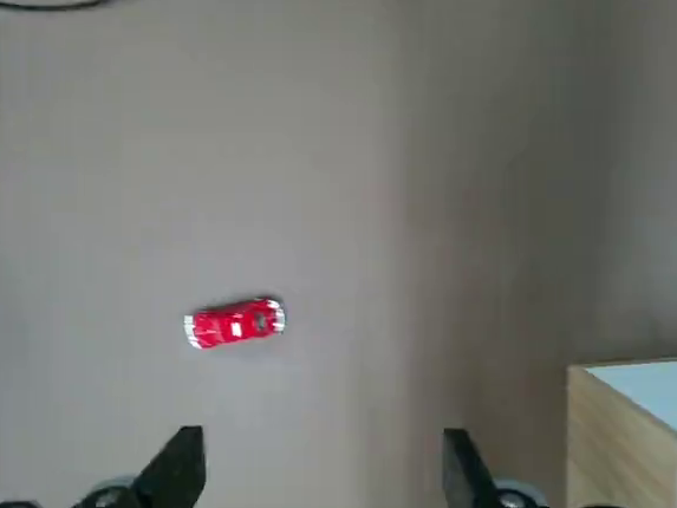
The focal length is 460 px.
- the red toy car distance (gripper tips): 40.9 cm
